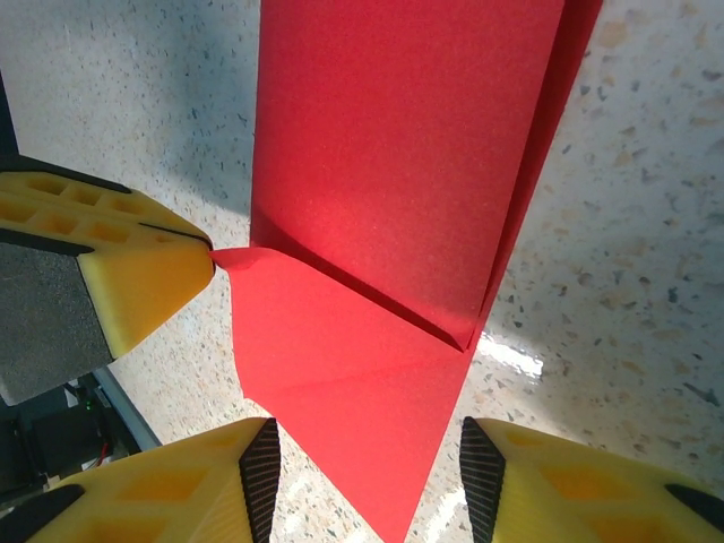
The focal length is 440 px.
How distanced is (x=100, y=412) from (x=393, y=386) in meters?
0.462

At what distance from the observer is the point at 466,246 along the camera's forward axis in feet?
0.337

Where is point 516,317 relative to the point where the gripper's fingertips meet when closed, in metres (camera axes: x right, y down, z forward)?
(0.032, -0.025, 0.005)

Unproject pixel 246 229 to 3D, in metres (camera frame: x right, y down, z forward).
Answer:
(-0.047, -0.019, 0.177)

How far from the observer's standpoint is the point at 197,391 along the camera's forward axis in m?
0.263

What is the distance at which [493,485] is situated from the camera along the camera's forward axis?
2.84 inches

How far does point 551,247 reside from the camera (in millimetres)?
89

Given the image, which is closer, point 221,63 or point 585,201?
point 585,201

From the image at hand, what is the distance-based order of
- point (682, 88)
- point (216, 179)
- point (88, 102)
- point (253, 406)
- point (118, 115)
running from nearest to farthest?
point (682, 88) → point (216, 179) → point (253, 406) → point (118, 115) → point (88, 102)

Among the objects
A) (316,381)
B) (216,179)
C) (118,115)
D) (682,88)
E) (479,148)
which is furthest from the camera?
(118,115)

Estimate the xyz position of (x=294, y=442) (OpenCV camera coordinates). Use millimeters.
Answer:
(-29, 71, 187)

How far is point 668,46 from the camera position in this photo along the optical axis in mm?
68

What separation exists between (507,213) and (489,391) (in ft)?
0.144

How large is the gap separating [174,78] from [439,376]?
0.565 feet

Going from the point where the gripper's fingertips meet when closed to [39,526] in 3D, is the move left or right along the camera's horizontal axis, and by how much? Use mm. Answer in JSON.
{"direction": "left", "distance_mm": 41}

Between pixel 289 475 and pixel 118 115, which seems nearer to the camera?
pixel 289 475

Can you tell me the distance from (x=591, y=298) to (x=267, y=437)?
68 mm

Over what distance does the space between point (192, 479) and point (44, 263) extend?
0.246ft

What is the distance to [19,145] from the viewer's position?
0.548m

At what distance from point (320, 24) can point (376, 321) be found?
0.276ft

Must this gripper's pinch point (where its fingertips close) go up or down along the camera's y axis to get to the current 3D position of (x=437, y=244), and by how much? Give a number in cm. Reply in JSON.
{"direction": "up", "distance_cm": 4.2}

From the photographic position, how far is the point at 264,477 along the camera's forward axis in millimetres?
82

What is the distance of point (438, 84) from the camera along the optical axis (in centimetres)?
9.9

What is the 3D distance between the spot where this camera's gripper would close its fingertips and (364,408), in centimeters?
5.3

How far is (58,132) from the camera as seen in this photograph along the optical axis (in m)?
0.381

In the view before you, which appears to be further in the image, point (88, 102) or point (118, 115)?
point (88, 102)

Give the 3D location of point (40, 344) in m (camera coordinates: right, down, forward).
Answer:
(-0.088, 0.019, 0.119)
